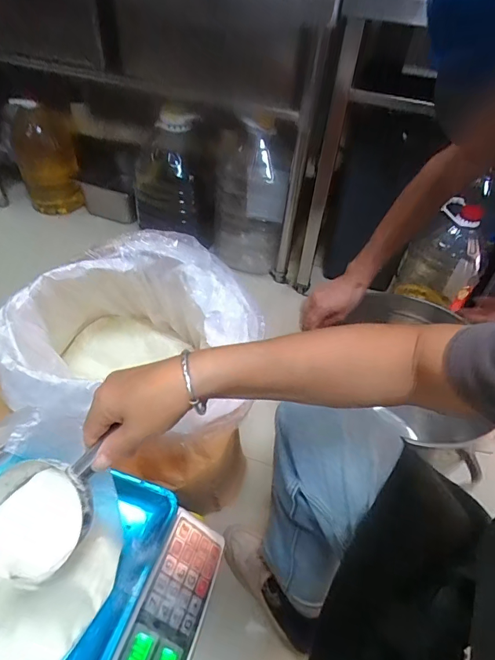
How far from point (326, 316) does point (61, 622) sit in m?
0.526

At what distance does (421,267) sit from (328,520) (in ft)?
3.473

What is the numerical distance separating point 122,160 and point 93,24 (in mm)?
488

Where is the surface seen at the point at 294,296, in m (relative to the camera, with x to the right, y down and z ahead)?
(0.151, -0.107, 1.331)

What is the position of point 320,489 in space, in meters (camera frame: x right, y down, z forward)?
(0.098, 0.213, 0.555)

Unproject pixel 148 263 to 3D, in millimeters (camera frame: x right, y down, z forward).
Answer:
(-152, -102, 633)

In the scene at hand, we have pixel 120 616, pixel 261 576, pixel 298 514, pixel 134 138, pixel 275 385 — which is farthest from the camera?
pixel 134 138

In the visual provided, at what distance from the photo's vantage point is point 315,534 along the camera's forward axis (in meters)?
0.604

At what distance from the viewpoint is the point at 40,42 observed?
1219 millimetres

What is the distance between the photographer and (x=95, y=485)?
0.389 meters

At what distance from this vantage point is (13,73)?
4.647 feet

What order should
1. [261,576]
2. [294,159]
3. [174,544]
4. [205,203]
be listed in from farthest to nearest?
[205,203]
[294,159]
[261,576]
[174,544]

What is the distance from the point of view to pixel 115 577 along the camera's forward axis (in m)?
0.412

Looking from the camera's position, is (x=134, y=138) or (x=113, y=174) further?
(x=113, y=174)

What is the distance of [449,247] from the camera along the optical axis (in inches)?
46.68

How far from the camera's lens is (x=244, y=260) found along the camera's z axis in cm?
138.2

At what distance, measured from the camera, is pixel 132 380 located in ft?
1.088

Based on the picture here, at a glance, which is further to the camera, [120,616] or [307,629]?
[307,629]

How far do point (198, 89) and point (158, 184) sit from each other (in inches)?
10.94

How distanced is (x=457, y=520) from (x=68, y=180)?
1.487 meters

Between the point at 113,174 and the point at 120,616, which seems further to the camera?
the point at 113,174

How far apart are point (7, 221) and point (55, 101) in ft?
1.535

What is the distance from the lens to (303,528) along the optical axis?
606 millimetres
